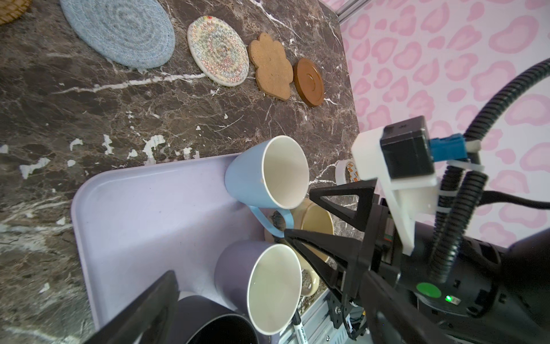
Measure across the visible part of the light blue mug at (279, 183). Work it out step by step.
Physical size ≈ 9.2 cm
Edges: (245, 151), (300, 203)
Apparent size = √((300 − 245)² + (203 − 151)²) = 76 px
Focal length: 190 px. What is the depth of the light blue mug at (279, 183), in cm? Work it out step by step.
Distance from the camera = focal length × physical size / apparent size = 190 × 9.2 / 76 = 23.0 cm
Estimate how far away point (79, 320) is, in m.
0.177
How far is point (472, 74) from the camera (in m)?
0.504
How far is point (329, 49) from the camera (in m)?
0.580
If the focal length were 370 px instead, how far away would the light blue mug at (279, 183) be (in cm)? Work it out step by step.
Distance from the camera = focal length × physical size / apparent size = 370 × 9.2 / 76 = 44.8 cm
